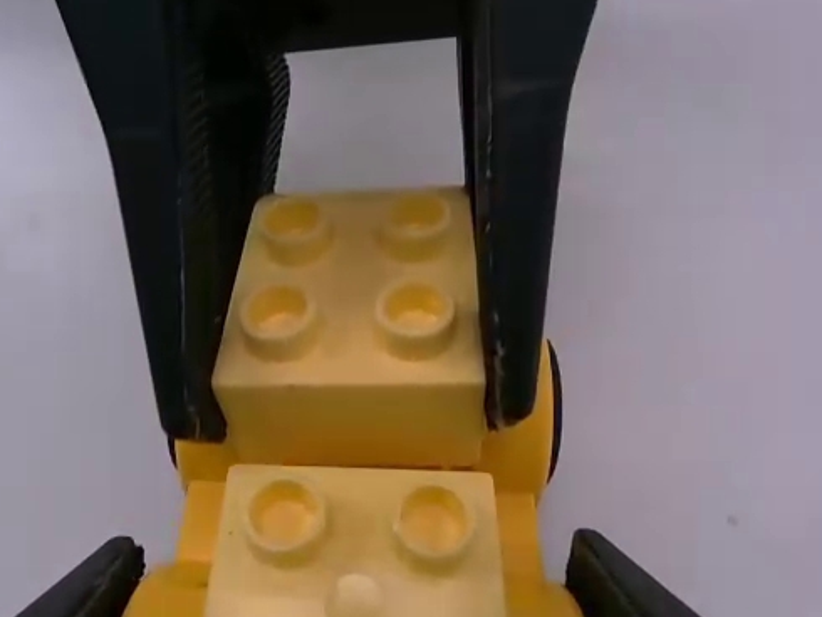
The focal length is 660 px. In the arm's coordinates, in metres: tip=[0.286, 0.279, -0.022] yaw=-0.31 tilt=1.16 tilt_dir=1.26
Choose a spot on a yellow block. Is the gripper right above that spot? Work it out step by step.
Yellow block: pixel (353, 409)
Going straight down, the gripper lands at: (355, 574)
Offset right in the image ≈ -0.001 m
Offset up in the image ≈ 0.006 m
Image right, in the arm's axes = (cos(yaw), sin(yaw)) = (cos(-0.31), sin(-0.31)) = (0.952, -0.305)
Image up, in the arm's axes = (-sin(yaw), cos(yaw)) = (0.305, 0.952)
Move = offset right × image right + offset up × image up = -0.001 × (0.952, -0.305) + 0.006 × (0.305, 0.952) = (0.001, 0.006) m
Target = tip + move = (0.286, 0.279) + (0.001, 0.006) = (0.287, 0.285) m
Length of the move = √(0.001² + 0.006²) = 0.006 m
Lined up (within 0.02 m)? 0.006 < 0.02, so yes
